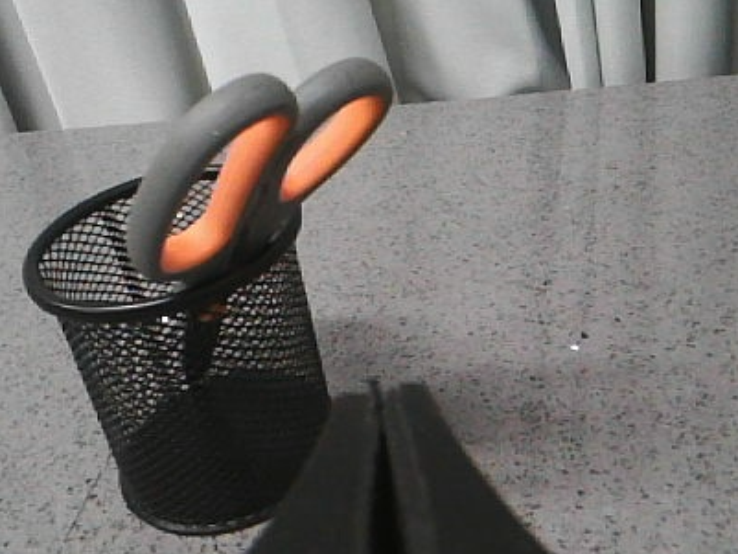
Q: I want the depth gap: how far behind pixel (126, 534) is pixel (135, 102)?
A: ~32.9 centimetres
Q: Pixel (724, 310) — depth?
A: ~36.2 centimetres
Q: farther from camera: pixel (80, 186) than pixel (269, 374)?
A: Yes
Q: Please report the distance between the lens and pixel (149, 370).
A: ~26.9 centimetres
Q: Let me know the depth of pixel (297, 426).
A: ~30.5 centimetres
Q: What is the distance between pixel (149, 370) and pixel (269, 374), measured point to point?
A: ~3.8 centimetres
